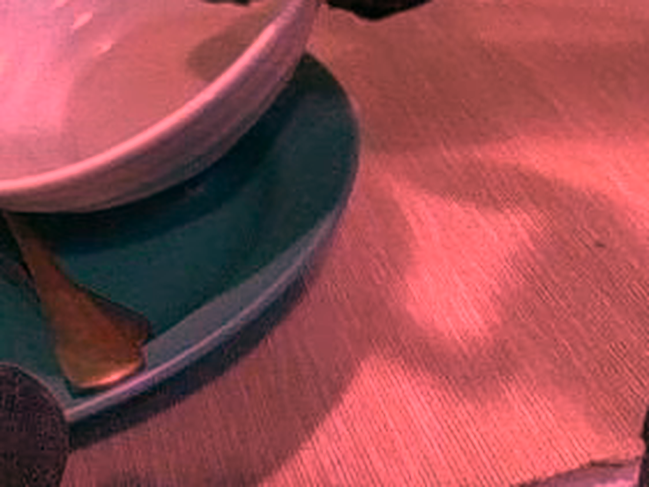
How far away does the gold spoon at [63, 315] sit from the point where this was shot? approx. 9.3in
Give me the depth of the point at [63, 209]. approx. 9.7in
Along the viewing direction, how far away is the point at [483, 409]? approx. 9.3in
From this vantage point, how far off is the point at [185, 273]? approx. 10.7in
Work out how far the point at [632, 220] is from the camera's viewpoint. approx. 11.6in
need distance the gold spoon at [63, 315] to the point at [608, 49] approx. 9.6in
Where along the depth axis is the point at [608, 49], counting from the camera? approx. 14.9in
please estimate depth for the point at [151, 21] approx. 12.6in
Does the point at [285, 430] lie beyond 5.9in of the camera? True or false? true
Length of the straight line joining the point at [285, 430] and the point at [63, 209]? approx. 3.2in
